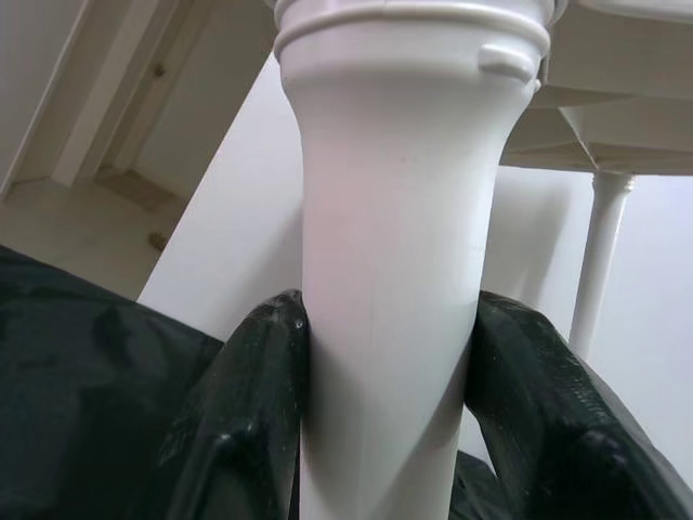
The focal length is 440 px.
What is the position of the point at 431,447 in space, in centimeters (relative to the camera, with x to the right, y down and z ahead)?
(1.5, 3.5, 8.0)

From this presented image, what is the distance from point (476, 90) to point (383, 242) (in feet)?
0.09

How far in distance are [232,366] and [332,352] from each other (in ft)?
0.06

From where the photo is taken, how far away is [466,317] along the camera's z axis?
0.08 m

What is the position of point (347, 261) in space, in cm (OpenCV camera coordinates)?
(-0.1, 0.0, 7.5)

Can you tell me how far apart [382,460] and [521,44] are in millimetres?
71

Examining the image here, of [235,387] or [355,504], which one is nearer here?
[235,387]

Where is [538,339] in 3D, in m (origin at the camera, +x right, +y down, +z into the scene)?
(0.030, 0.013, 0.069)

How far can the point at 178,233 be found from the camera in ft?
1.85

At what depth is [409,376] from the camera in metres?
0.08

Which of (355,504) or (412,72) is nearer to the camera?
(412,72)

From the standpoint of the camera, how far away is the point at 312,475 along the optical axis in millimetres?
88

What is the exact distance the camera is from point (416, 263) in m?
0.07

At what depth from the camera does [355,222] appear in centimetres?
7.2

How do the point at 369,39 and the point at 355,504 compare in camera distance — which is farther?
the point at 355,504

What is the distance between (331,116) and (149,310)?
60.3 cm

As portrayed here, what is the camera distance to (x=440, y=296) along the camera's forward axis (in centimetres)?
7.3

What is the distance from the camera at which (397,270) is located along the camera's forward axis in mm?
72

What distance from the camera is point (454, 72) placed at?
6.0cm
